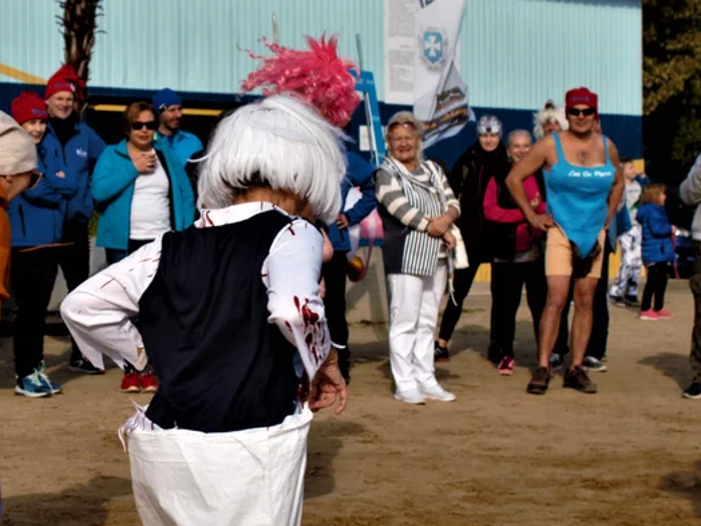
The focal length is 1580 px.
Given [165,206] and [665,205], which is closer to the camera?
[165,206]

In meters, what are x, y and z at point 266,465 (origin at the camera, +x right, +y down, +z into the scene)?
(-0.19, 0.45, 3.54)

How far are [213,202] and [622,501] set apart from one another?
419 cm

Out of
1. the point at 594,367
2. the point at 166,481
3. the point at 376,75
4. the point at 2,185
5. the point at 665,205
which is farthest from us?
the point at 376,75

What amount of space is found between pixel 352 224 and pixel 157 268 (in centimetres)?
654

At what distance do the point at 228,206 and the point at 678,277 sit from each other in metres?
18.4

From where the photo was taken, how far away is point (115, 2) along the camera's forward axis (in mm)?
21071

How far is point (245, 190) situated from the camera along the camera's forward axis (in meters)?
3.71

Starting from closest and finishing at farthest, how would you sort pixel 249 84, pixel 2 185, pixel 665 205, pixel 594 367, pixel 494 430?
1. pixel 2 185
2. pixel 249 84
3. pixel 494 430
4. pixel 594 367
5. pixel 665 205

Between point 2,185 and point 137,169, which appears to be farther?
point 137,169

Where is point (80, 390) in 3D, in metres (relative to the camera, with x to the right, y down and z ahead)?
(-1.81, 0.85, 10.47)

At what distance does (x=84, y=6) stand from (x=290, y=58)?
9680 mm

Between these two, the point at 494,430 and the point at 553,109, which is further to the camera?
the point at 553,109

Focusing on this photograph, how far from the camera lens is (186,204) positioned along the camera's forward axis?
1057 cm

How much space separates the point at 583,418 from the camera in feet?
32.2

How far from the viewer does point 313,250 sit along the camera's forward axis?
357cm

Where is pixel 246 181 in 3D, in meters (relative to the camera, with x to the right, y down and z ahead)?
(-0.24, -0.19, 3.70)

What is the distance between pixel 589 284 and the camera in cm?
1059

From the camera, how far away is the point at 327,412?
31.7 ft

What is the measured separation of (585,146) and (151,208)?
9.41 ft

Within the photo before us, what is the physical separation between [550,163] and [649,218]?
24.3ft

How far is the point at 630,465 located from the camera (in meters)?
8.32

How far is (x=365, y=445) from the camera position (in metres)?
8.73
